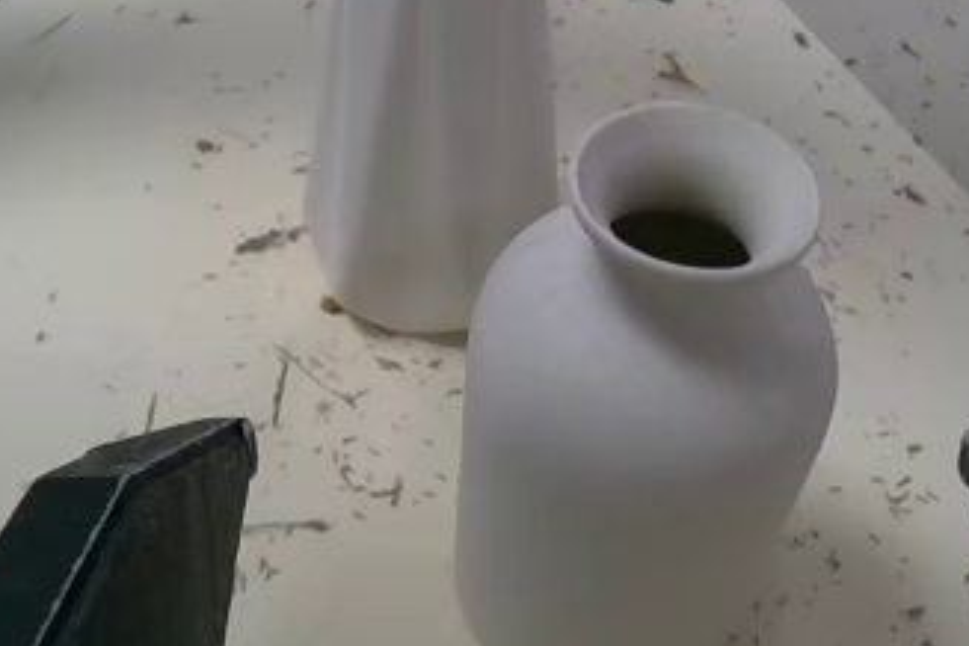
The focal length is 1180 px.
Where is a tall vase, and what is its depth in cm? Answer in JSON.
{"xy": [647, 342], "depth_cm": 20.6}
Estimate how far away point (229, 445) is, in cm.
9.9
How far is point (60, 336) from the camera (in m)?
0.344
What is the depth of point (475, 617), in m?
0.291
